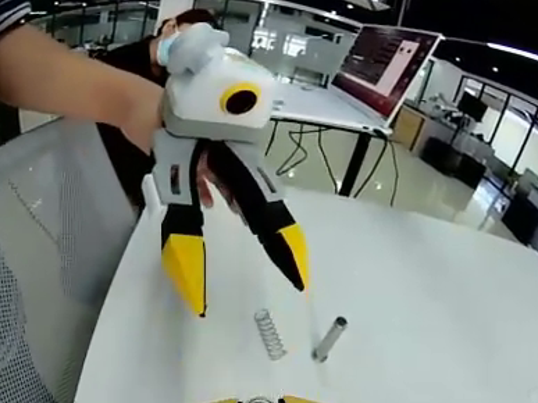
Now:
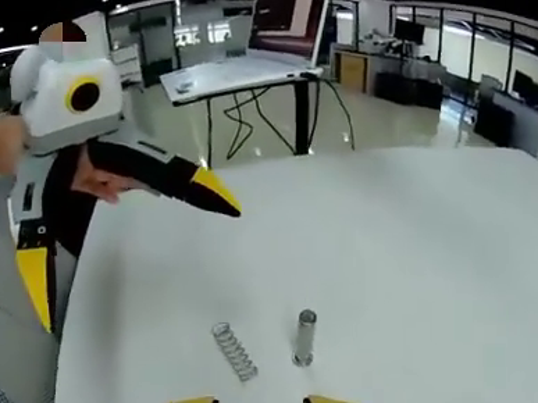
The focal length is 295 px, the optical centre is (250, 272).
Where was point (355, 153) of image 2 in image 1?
[394, 210]
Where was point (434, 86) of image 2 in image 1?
[478, 165]
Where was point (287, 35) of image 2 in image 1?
[371, 88]
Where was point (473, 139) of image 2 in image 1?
[497, 227]
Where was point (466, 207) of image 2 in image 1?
[471, 285]
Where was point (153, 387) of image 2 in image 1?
[196, 344]
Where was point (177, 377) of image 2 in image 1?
[218, 341]
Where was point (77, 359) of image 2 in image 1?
[127, 302]
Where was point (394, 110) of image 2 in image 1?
[434, 177]
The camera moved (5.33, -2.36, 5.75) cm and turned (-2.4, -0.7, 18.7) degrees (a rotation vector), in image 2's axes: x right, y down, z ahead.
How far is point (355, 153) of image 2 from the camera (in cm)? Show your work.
Same point in image 1: (394, 210)
Lens distortion: too large to triangulate
Depth by eye ≈ 49.9 cm
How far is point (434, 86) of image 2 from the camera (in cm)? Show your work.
Same point in image 1: (478, 165)
Lens distortion: too large to triangulate
Depth by eye ≈ 330.1 cm
